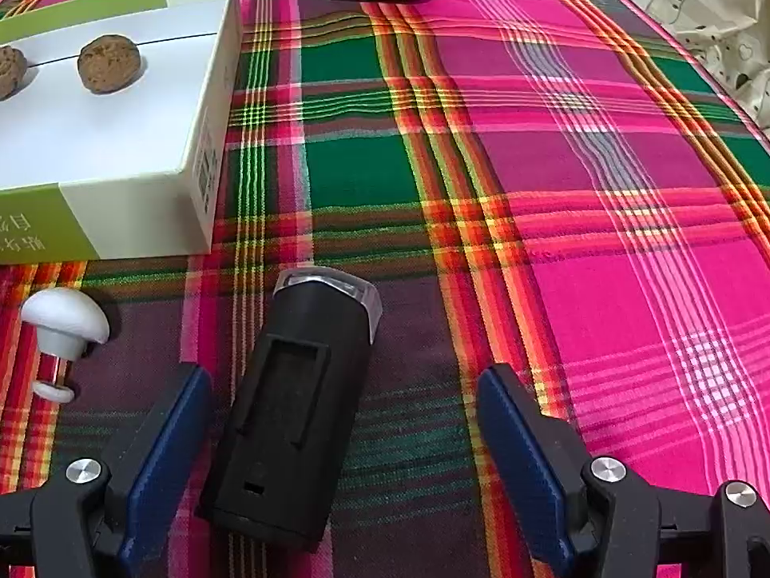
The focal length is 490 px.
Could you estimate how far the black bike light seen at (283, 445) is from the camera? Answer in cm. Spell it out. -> ten centimetres
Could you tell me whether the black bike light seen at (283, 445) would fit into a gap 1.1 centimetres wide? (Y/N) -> N
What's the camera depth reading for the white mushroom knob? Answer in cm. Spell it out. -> eleven centimetres
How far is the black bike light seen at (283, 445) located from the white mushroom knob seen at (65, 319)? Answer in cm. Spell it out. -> six centimetres
